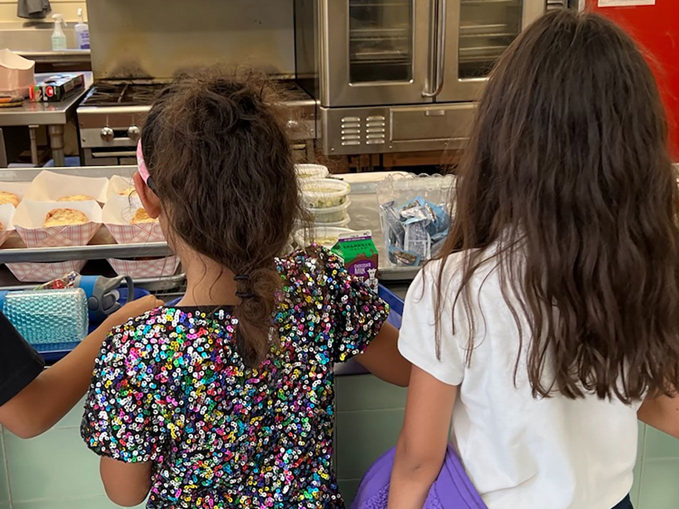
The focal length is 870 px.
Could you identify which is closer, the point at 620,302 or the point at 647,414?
the point at 620,302

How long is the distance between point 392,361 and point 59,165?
2443 millimetres

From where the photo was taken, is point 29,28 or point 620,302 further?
point 29,28

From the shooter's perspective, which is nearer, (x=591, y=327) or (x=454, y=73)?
(x=591, y=327)

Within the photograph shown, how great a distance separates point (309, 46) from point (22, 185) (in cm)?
217

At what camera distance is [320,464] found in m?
1.01

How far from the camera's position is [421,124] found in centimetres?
334

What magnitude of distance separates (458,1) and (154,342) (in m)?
2.61

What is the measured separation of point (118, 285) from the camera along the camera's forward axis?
122 centimetres

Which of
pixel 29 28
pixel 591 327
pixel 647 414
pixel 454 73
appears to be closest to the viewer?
pixel 591 327

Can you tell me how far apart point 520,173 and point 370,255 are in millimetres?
485

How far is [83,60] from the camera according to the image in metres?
5.70

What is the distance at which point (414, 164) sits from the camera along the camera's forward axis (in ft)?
11.5

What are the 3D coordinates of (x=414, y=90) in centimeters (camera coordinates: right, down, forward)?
(28, -62, 331)

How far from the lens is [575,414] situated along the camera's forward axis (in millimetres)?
958

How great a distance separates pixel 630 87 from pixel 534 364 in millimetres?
285

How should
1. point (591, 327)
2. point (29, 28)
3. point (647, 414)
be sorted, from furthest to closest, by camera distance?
1. point (29, 28)
2. point (647, 414)
3. point (591, 327)

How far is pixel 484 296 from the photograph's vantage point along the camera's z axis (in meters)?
0.89

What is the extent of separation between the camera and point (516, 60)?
858 mm

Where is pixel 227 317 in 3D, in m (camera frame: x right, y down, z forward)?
(-0.12, 0.07, 0.89)

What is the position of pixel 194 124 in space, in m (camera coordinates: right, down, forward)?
(-0.15, -0.13, 0.87)

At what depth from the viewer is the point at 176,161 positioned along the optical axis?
0.87 metres

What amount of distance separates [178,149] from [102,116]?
2565 mm
